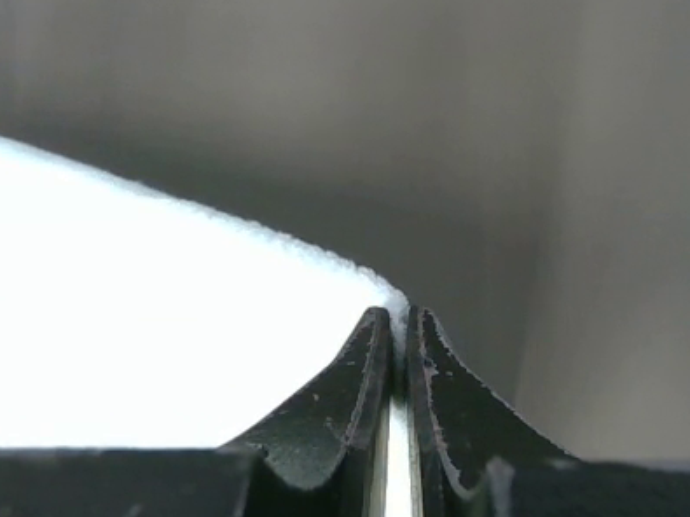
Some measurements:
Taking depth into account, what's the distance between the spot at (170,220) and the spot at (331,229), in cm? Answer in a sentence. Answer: The spot at (331,229) lies at a distance from the spot at (170,220) of about 6.1 cm.
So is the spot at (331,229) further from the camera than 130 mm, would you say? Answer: yes
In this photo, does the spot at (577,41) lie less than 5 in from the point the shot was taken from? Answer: no
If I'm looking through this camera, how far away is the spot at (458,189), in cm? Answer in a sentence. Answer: The spot at (458,189) has a depth from the camera of 22.9 cm.
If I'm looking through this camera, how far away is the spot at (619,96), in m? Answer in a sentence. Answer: From the lens, the spot at (619,96) is about 0.208 m away.
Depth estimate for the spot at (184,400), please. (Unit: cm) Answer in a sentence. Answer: The range from the camera to the spot at (184,400) is 27.1 cm.
